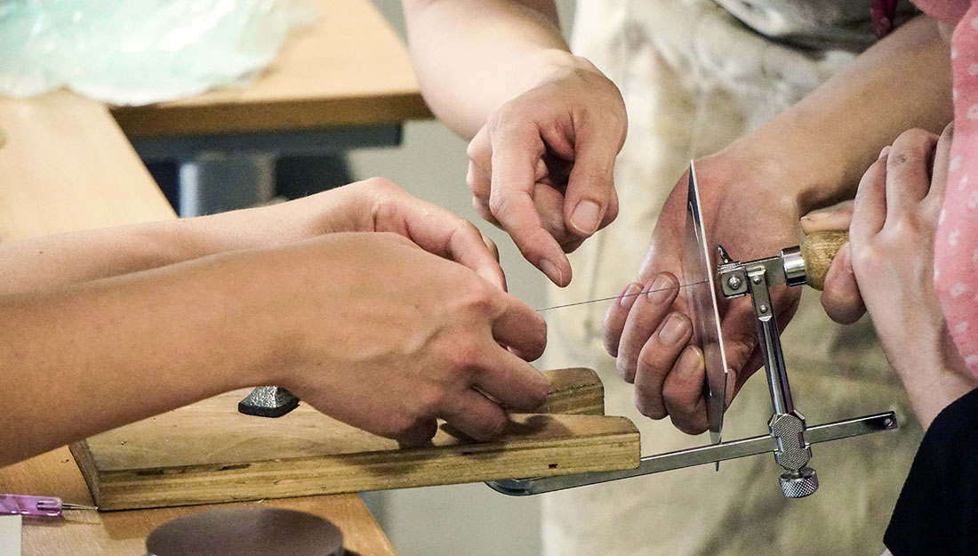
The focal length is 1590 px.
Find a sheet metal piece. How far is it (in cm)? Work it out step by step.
Location: (704, 310)
Endpoints: (691, 161), (720, 440)
Size in pixels = √((720 − 691)² + (440 − 161)²) = 281 px
Actual size ≈ 13.5 cm
Depth = focal length × actual size / size in pixels = 1590 × 13.5 / 281 = 76.4 cm
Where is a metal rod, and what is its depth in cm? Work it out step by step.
Location: (697, 455)
Endpoints: (492, 487), (893, 420)
Size in pixels = √((893 − 492)² + (487 − 420)²) = 407 px
Actual size ≈ 18.9 cm
Depth = focal length × actual size / size in pixels = 1590 × 18.9 / 407 = 73.8 cm
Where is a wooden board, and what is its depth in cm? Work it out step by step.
Location: (338, 451)
Endpoints: (79, 463), (635, 436)
Size in pixels = √((635 − 79)² + (463 − 436)²) = 557 px
Actual size ≈ 24.7 cm
Depth = focal length × actual size / size in pixels = 1590 × 24.7 / 557 = 70.5 cm
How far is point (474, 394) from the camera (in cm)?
70.2
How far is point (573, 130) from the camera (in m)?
0.875
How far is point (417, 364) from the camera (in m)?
0.690
